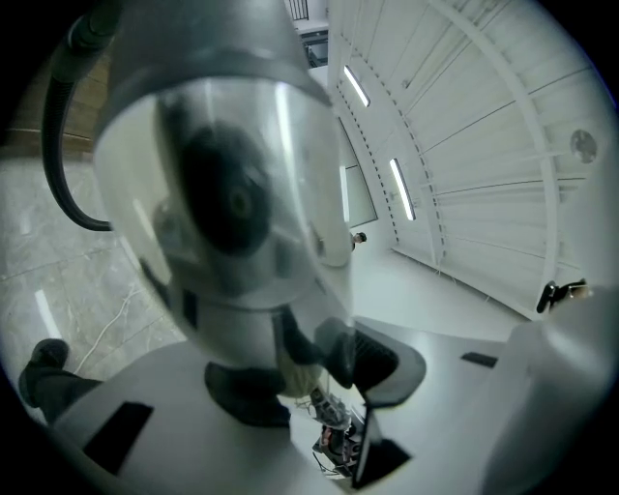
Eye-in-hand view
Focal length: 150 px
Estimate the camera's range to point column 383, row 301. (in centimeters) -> 217.4
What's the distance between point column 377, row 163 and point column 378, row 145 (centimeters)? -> 56.0
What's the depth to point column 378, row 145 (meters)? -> 3.019
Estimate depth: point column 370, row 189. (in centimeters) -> 390.0
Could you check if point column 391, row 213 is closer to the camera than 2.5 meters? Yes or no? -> no
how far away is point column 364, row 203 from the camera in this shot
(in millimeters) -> 4150
